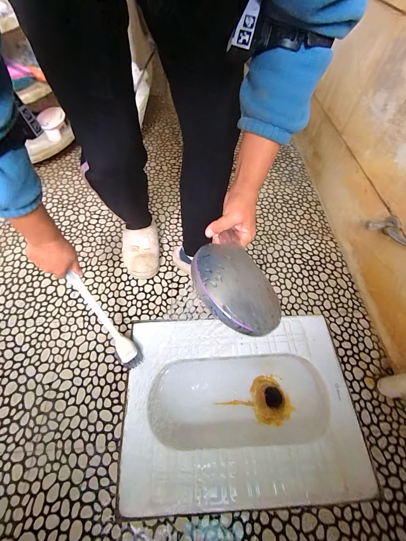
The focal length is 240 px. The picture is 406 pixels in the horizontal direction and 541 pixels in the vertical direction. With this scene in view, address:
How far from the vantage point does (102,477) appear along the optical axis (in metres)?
0.521

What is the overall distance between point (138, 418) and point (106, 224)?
2.135 ft

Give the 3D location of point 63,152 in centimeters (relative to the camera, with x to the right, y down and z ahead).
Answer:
(-61.2, -51.8, 104.6)

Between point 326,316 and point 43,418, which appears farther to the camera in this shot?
point 326,316

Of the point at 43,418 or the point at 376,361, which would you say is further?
the point at 376,361

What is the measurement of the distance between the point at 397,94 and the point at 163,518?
3.736 feet

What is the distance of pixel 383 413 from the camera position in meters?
0.603

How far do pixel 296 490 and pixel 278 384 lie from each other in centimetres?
27.4

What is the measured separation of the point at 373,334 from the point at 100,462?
791 mm

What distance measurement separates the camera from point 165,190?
996mm

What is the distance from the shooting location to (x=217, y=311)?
0.208 metres

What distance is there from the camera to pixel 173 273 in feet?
2.597

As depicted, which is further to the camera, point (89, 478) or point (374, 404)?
point (374, 404)

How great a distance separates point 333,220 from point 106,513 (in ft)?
3.416

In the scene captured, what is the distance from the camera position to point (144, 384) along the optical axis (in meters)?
0.624

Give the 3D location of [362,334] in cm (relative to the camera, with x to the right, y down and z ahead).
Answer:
(47.2, 19.0, 70.5)

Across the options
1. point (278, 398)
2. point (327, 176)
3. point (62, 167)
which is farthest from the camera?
point (62, 167)

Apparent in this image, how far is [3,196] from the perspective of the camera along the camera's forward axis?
0.319 m

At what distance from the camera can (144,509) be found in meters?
0.500

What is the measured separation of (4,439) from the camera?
1.789ft

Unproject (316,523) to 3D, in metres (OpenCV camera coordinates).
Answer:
(0.238, 0.528, 0.497)

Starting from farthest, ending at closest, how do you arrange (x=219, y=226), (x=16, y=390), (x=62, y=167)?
(x=62, y=167) > (x=16, y=390) > (x=219, y=226)

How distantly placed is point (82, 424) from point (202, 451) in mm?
293
